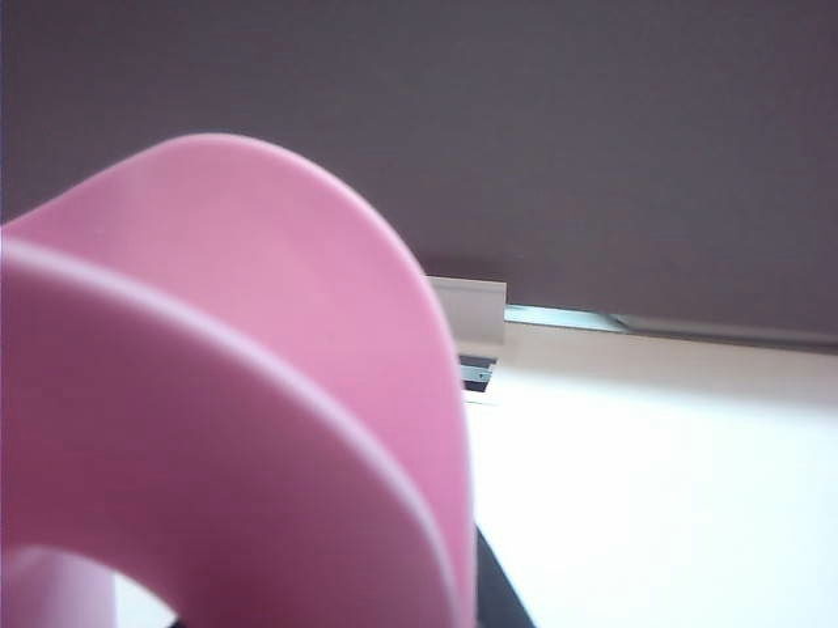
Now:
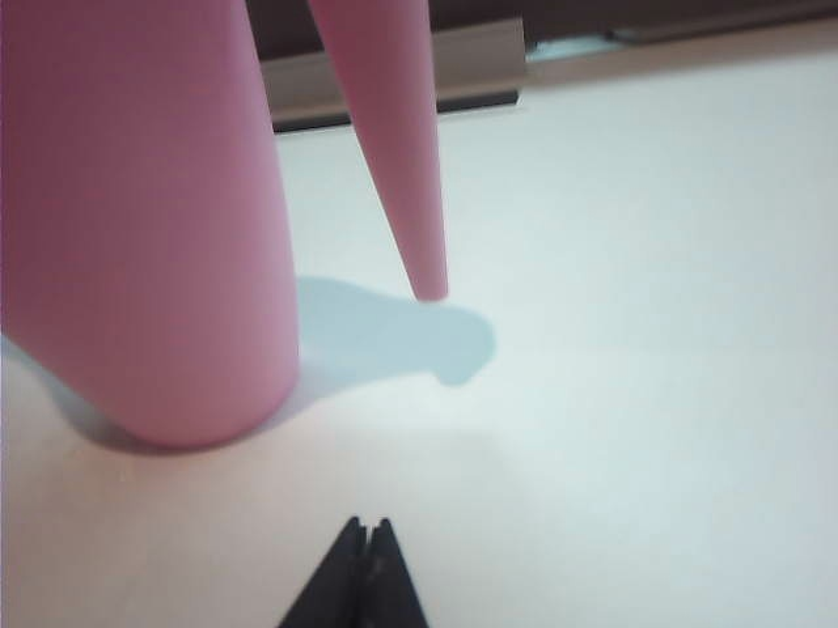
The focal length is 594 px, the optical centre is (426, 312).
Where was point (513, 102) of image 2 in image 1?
[485, 384]
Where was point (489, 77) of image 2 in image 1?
[461, 333]
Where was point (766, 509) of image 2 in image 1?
out of view
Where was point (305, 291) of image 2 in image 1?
out of view
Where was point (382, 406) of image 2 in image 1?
out of view
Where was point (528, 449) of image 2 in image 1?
out of view
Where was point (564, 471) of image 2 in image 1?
out of view
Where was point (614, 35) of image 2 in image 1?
[606, 314]
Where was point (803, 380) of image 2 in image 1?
out of view
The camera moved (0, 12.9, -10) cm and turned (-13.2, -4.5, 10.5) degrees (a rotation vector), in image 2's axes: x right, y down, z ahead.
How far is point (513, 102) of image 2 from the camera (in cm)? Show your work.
Same point in image 1: (485, 384)
Lens distortion: small
Corrected for the turn = (485, 384) rotated by (13.2, 4.5, -10.5) degrees = (532, 231)
Shift in y = 231 − 102 = 129 px
Pixels from centre = 231 − 312 = -81 px
Depth = (focal length × move down − pixels from centre × move ahead) / shift = (594 × 12.9 − (-81) × (-10)) / 129 = (7662.6 − 810) / 129 = 6852.6 / 129 = 53.1 cm
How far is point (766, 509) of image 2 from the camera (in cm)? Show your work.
Same point in image 1: out of view, so can't triangulate
Estimated depth ≈ 17.7 cm
